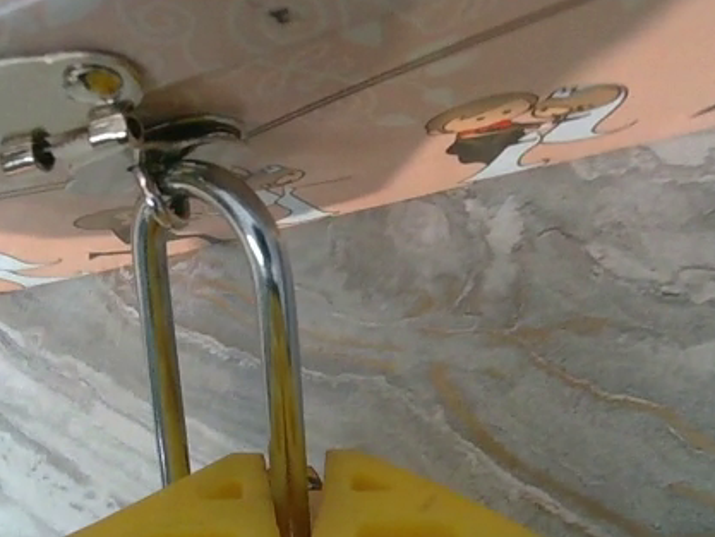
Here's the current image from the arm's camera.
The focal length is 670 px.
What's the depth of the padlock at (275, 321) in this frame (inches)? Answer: The depth is 3.1in.
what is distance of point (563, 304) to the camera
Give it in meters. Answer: Maybe 0.116m.
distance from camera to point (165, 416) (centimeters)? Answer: 9.0cm.
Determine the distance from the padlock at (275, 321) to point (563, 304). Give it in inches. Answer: Estimated: 2.3in.
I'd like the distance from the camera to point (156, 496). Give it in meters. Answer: 0.077m, roughly.
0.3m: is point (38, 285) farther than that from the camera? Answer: nope
